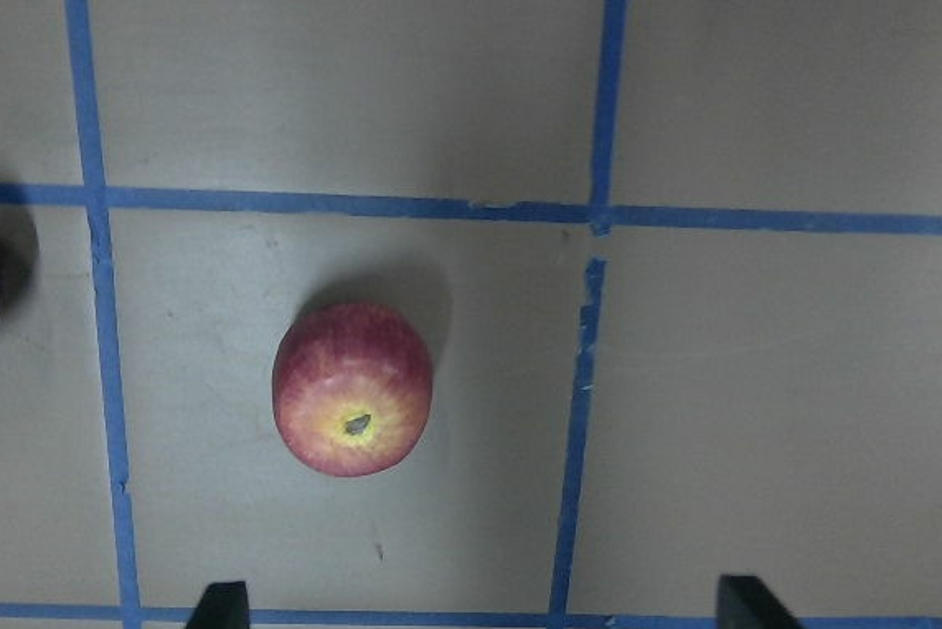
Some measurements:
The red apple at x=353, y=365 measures 2.7 in across.
